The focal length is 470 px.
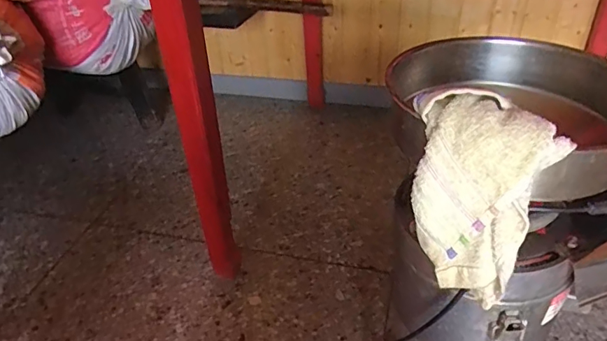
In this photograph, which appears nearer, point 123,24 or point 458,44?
point 458,44

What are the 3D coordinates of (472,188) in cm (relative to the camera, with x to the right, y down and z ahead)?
(13.6, 1.4, 37.5)

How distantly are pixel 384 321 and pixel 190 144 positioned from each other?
0.523m

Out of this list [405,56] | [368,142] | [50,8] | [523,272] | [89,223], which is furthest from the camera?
[368,142]

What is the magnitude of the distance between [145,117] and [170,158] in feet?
0.786

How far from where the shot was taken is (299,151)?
1451 mm

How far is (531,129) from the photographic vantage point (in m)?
0.355

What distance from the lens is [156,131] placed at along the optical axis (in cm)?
154.0

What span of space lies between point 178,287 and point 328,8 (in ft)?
2.643

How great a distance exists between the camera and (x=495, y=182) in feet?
1.182

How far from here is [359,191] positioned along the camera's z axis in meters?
1.257

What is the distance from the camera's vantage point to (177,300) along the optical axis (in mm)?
1022

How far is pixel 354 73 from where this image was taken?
154.7cm

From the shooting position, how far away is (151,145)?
150.0 cm

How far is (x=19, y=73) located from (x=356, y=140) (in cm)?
89.8

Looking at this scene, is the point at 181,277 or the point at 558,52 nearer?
the point at 558,52

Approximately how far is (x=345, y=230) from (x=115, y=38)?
0.731m

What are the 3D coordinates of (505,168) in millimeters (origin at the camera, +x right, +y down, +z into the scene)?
(153, -1, 354)

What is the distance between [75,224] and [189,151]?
61.7 centimetres

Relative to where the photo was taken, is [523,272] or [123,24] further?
[123,24]

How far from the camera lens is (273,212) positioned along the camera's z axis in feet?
4.066

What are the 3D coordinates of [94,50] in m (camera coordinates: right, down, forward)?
(-0.502, -0.288, 1.120)

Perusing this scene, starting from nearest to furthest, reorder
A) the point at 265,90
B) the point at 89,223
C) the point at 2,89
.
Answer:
the point at 2,89
the point at 89,223
the point at 265,90
